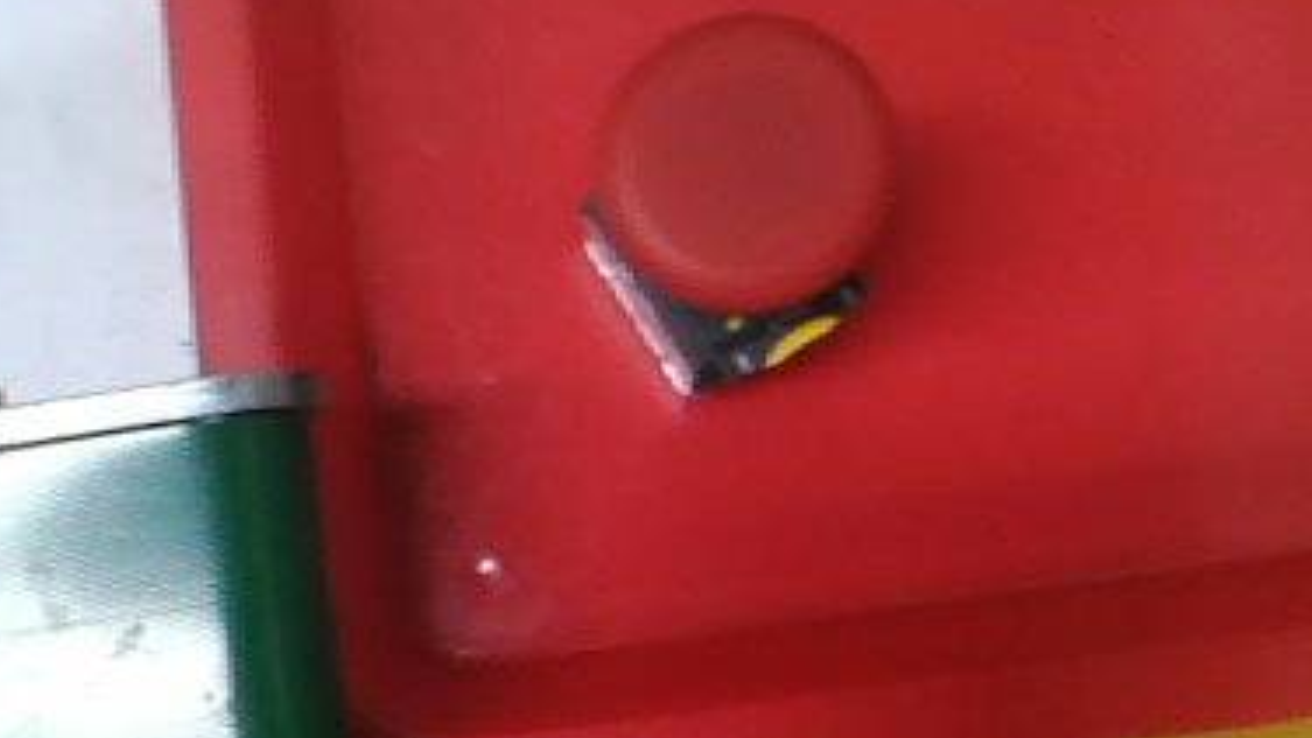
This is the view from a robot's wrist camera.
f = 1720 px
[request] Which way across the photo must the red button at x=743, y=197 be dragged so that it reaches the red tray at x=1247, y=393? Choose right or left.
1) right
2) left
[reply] 1
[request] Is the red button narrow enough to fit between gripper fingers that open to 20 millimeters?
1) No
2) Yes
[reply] 1
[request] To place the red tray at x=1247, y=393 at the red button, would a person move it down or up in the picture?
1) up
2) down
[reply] 1
